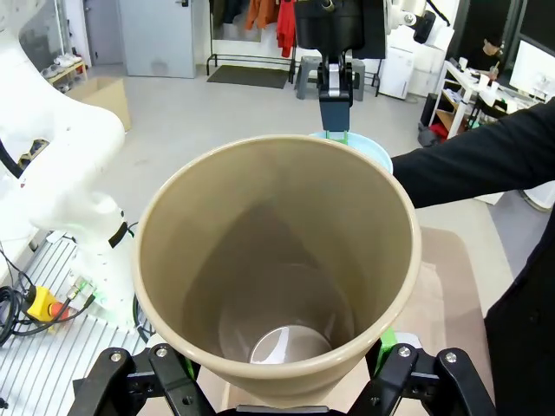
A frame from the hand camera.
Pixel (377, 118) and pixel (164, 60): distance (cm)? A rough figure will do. 257 cm
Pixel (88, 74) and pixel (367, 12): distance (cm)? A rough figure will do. 487 cm
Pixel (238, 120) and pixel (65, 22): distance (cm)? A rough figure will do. 208 cm
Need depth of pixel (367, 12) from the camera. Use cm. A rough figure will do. 21 cm
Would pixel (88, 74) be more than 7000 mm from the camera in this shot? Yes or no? No
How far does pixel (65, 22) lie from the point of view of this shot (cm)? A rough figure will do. 210 cm
